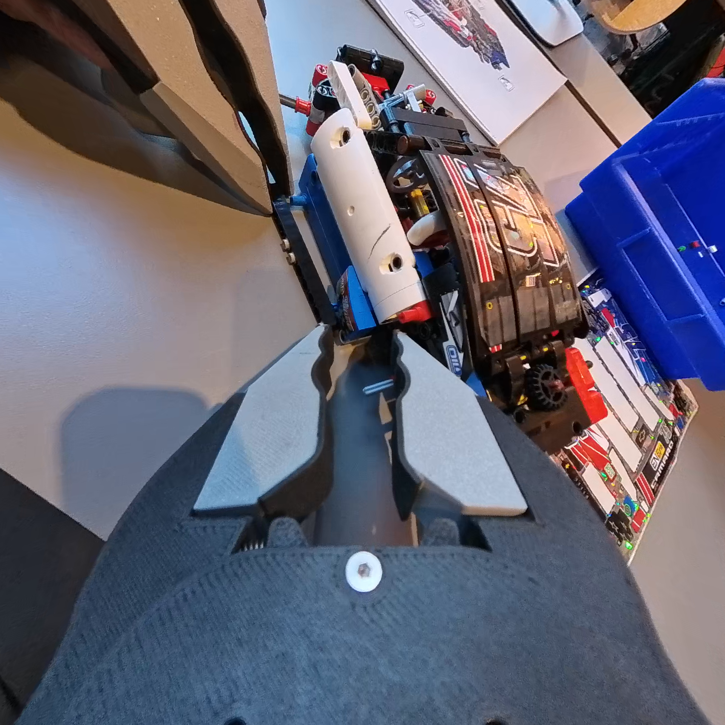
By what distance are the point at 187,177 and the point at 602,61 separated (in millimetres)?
624

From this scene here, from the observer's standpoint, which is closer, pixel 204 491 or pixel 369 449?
pixel 204 491

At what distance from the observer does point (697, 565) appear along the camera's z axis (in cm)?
22.5

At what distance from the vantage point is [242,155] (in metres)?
0.133

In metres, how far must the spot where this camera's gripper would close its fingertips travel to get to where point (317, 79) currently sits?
0.145

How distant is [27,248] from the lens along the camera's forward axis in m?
0.119

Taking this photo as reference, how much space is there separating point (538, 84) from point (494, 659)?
0.472m

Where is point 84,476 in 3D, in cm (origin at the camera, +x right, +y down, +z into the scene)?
(-9.9, 4.1, 10.8)

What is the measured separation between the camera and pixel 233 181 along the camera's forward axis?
0.457 feet

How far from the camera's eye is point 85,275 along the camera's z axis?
0.407 ft

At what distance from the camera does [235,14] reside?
0.389ft

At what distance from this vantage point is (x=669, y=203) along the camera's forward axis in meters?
0.389

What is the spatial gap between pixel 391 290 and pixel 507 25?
42.5 centimetres

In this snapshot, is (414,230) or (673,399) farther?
(673,399)

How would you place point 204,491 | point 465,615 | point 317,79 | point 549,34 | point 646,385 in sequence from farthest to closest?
point 549,34 → point 646,385 → point 317,79 → point 204,491 → point 465,615

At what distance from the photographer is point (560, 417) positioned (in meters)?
0.140

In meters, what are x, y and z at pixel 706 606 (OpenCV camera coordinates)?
(0.245, 0.174, 0.216)

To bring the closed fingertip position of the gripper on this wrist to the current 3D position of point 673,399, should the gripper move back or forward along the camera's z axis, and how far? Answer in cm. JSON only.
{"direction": "forward", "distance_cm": 12.0}

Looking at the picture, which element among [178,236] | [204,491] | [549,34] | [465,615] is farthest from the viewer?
[549,34]

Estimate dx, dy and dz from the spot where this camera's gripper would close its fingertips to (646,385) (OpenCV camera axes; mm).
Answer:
(245, 34, 109)

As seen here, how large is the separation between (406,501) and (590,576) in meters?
0.037

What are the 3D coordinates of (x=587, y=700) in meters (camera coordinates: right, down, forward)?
(0.028, 0.042, 0.038)

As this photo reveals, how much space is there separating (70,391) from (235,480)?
0.304 feet

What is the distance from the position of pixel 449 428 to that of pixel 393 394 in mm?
83

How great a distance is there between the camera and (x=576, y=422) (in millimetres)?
144

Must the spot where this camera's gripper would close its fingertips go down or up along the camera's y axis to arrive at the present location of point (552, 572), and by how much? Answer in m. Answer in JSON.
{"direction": "down", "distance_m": 0.051}
